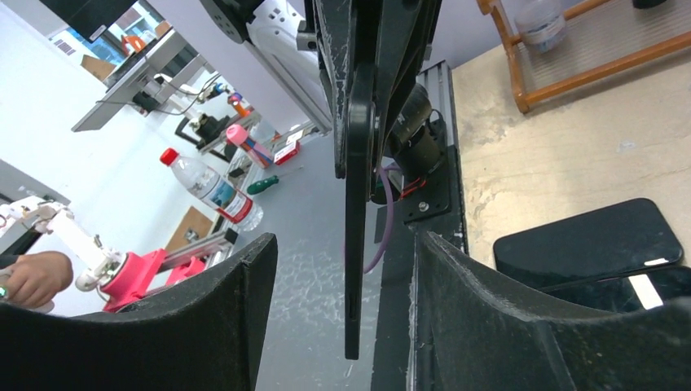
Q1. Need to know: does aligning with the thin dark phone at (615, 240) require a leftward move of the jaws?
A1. No

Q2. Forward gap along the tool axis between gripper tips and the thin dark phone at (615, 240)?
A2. Roughly 8.5 cm

